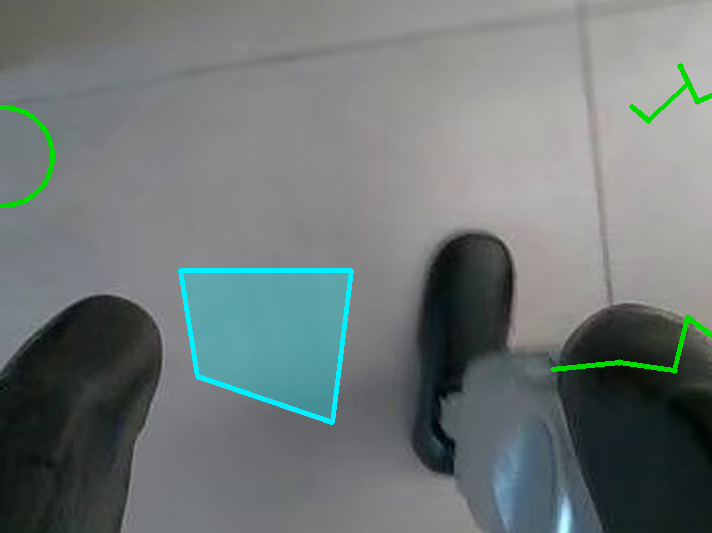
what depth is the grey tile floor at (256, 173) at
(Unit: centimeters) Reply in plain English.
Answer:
The grey tile floor at (256, 173) sits about 65.0 cm away.
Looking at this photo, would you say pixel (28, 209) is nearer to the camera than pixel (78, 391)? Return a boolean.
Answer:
false
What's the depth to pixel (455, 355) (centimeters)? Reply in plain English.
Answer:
Roughly 63.1 cm from the viewpoint.
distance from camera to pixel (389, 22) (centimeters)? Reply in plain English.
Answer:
Close to 64.4 cm.
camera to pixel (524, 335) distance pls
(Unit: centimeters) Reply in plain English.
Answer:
66.1 cm.
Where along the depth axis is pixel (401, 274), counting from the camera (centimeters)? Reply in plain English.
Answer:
Somewhere near 65.3 cm.
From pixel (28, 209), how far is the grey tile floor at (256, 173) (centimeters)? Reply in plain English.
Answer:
19.3 cm or so.
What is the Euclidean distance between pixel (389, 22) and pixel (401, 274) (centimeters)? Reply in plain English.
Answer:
Roughly 19.7 cm.
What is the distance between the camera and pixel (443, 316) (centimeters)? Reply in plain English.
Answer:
Around 63.8 cm.
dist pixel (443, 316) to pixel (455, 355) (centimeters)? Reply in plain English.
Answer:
Around 3.2 cm.
